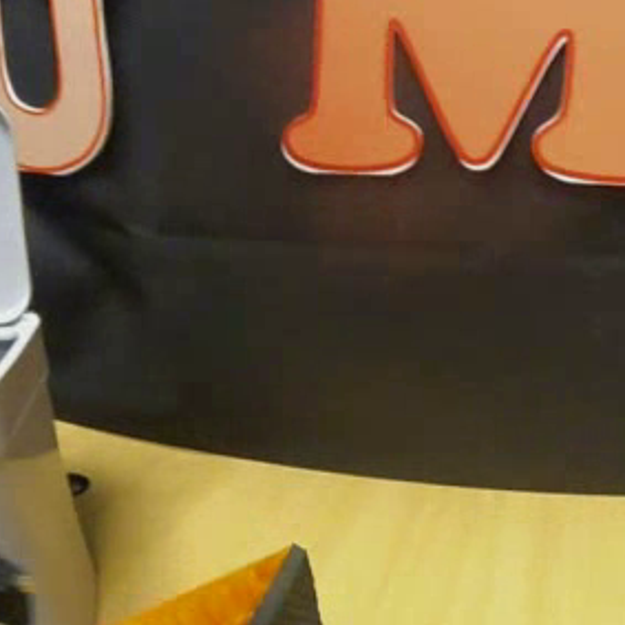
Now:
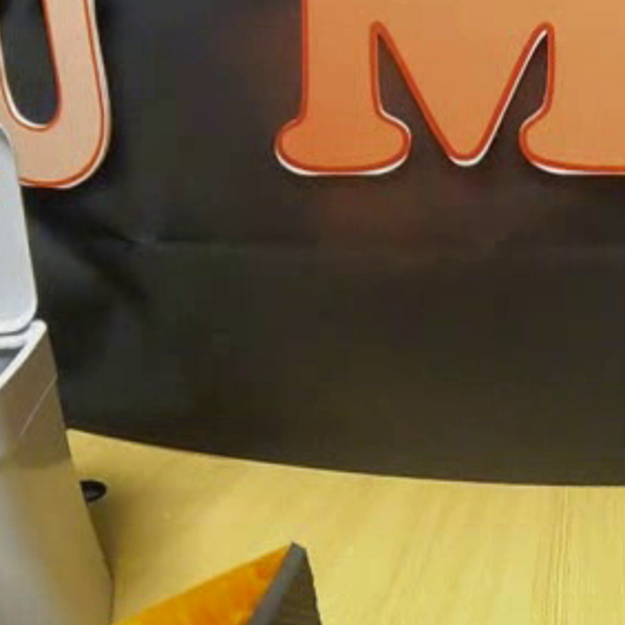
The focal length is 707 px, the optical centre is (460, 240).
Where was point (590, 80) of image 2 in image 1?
[607, 89]
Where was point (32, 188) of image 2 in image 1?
[28, 174]
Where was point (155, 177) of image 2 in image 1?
[156, 168]
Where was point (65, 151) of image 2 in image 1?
[63, 137]
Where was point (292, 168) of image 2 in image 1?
[299, 165]
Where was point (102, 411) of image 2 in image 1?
[91, 405]
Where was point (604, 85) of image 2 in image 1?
[620, 94]
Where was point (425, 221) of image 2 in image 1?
[432, 224]
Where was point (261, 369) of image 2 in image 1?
[255, 367]
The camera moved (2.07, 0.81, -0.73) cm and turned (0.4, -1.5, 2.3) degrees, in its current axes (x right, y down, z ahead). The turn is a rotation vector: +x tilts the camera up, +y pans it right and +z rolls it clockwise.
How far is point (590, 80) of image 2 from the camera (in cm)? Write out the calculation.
Match in image 1: (607, 89)
Lens distortion: too large to triangulate
Depth ~ 55.0 cm
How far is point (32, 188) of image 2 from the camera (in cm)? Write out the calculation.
Match in image 1: (28, 174)
Lens distortion: too large to triangulate
Depth ~ 66.5 cm
